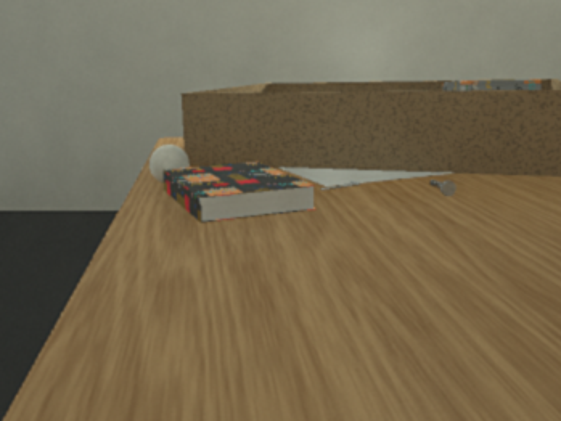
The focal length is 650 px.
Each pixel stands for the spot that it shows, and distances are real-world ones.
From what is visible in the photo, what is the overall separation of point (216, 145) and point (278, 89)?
1.302 feet

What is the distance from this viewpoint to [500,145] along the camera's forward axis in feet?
3.038

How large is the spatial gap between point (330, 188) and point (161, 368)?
1.708ft

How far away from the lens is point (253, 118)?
1042 mm

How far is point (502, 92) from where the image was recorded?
909 millimetres

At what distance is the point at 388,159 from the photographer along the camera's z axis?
98.5 cm

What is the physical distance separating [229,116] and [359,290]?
0.620 m

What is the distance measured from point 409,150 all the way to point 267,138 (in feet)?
0.744

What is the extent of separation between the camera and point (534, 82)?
104.7cm

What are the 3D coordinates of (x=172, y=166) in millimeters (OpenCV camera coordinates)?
(-150, -62, 899)

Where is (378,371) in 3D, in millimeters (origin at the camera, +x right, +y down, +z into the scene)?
(55, 90, 365)

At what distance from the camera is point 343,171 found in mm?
997

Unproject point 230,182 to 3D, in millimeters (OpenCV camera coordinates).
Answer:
(-60, -34, 778)

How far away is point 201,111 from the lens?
107.0 cm

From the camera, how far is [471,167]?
94.6cm

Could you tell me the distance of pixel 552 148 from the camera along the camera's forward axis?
35.60 inches
